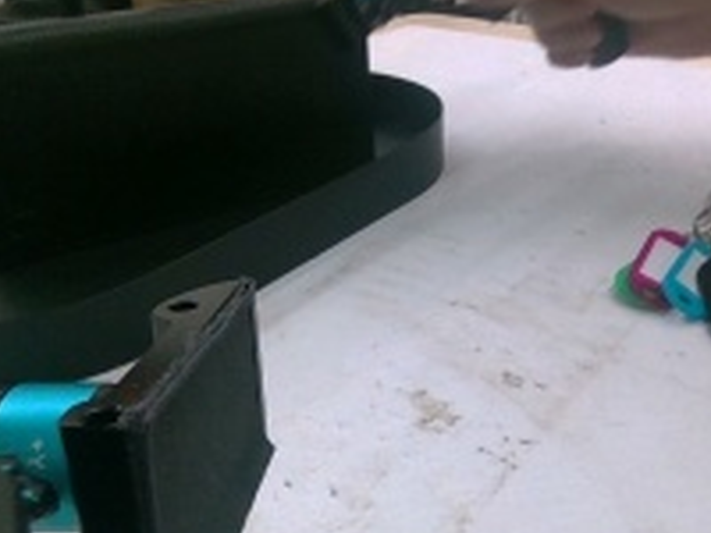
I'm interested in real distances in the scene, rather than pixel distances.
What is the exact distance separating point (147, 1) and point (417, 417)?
282.6 centimetres

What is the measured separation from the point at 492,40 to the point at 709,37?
0.992 ft

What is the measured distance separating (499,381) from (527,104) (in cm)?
28.3

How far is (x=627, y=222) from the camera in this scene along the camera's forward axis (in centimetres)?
34.6

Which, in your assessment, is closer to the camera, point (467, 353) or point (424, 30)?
point (467, 353)

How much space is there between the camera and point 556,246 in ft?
1.090

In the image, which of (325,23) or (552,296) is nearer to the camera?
(552,296)

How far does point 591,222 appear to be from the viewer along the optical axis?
34.9 cm

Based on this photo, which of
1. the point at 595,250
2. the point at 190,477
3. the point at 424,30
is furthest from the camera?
the point at 424,30

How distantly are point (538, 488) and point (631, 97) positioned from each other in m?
0.351

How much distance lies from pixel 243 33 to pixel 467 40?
0.333 m

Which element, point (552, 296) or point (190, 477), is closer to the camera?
point (190, 477)

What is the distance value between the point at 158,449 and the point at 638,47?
0.357 meters

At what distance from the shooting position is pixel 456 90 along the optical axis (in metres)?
0.532

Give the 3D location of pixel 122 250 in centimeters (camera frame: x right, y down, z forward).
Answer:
(-10.4, -0.6, 36.4)

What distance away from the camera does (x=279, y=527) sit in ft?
0.696

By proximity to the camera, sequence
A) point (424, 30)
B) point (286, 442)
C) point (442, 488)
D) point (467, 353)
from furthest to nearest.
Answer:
1. point (424, 30)
2. point (467, 353)
3. point (286, 442)
4. point (442, 488)

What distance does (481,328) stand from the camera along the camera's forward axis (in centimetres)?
28.5

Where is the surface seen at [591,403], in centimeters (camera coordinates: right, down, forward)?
(7.7, 4.4, 24.2)

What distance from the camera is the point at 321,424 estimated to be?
0.247 m

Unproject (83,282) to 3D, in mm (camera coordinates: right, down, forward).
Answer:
(-114, 8, 343)

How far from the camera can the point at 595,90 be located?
510 millimetres

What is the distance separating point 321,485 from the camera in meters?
0.225
